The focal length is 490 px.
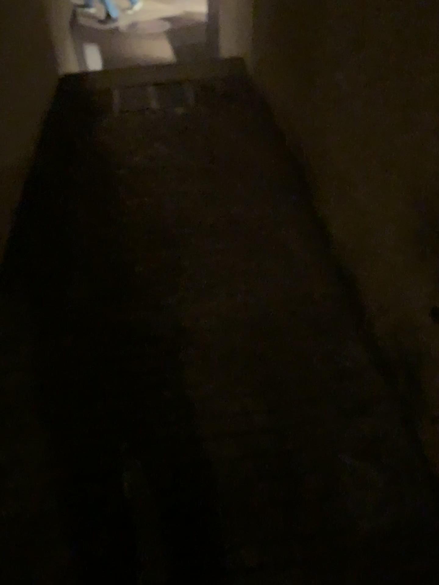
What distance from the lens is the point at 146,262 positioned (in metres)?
1.94

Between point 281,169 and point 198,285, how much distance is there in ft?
2.92

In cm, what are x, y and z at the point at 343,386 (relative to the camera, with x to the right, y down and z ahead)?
(37, 30, 148)

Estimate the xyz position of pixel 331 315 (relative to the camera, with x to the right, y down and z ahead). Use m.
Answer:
(0.39, 0.10, 1.70)

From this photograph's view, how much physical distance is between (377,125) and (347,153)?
0.27 m

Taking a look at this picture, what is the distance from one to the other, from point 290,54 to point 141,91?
137 centimetres

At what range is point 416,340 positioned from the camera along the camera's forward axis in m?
1.28

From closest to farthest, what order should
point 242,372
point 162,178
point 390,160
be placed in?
point 390,160 → point 242,372 → point 162,178

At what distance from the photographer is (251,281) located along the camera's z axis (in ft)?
6.05

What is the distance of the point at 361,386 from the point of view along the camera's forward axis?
1.47m

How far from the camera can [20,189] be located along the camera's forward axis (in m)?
2.29

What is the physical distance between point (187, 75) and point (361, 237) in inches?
92.0

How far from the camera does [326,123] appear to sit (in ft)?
5.81

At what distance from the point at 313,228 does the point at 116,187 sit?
0.95 metres

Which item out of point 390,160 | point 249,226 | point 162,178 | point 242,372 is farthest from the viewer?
point 162,178

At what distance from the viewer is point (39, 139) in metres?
2.69

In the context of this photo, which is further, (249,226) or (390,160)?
(249,226)

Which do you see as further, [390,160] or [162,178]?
[162,178]

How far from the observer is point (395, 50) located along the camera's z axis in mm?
1174

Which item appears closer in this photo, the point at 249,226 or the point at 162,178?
the point at 249,226

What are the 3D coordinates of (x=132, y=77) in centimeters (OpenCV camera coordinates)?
(-59, -144, 340)

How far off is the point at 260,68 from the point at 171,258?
1.46m

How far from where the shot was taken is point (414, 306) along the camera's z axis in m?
1.27
